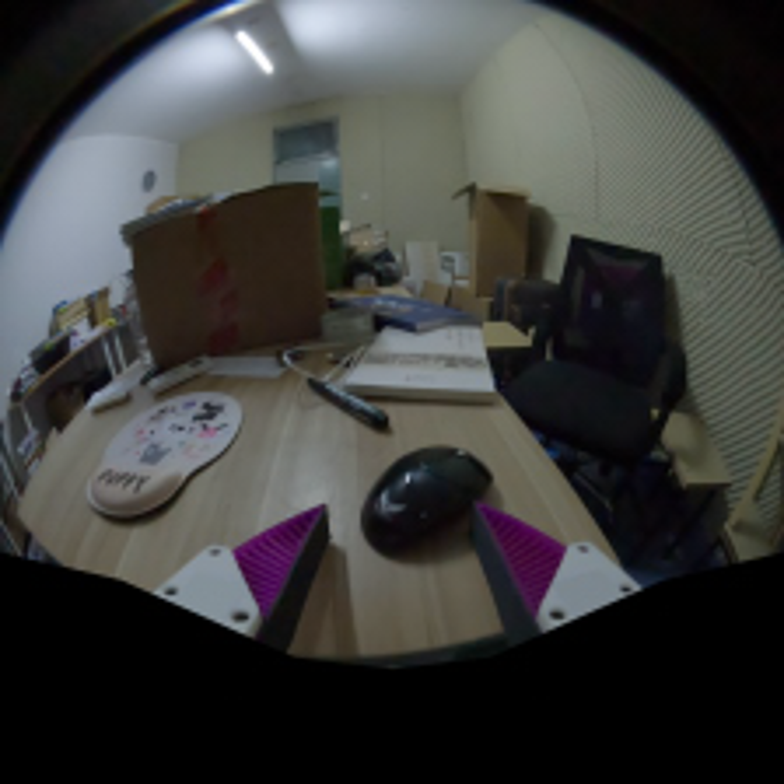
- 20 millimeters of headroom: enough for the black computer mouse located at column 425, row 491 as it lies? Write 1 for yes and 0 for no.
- 0
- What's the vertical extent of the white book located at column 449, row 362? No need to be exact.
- 16 millimeters.
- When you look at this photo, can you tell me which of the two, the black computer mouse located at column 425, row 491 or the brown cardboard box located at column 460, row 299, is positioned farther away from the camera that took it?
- The brown cardboard box.
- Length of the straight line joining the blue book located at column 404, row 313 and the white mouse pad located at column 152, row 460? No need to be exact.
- 521 millimeters.
